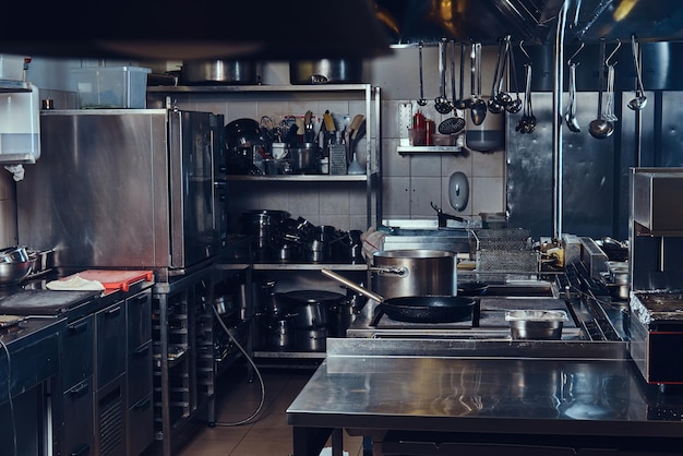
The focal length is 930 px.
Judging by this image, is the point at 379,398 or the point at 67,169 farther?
the point at 67,169

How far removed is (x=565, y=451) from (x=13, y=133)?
8.82ft

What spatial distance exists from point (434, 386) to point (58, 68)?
3.28 meters

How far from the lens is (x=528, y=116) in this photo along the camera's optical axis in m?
4.93

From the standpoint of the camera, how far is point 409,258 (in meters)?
3.08

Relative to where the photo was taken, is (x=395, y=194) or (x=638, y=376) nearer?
(x=638, y=376)

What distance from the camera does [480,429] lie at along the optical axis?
6.77 feet

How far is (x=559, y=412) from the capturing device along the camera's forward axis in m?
2.10

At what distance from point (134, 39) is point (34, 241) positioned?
3835mm

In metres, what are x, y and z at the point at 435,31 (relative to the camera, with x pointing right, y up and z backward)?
(0.44, 0.92, -4.35)

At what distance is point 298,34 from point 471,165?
5.54m

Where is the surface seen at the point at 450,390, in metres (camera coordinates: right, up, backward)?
(0.27, -0.40, -2.30)

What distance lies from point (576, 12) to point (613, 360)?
195 cm

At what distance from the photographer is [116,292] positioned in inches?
148

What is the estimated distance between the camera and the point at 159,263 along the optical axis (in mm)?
4227

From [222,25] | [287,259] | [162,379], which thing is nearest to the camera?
[222,25]

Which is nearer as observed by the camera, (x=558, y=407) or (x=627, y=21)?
(x=558, y=407)

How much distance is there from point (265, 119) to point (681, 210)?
13.6 ft

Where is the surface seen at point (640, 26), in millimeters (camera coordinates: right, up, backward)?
(1574, 1058, -4887)

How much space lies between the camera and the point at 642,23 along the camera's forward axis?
15.7ft

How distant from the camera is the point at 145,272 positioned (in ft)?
13.6

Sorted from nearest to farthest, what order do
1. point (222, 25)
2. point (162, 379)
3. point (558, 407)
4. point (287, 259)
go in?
point (222, 25), point (558, 407), point (162, 379), point (287, 259)

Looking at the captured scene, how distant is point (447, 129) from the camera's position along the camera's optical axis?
5.66 m
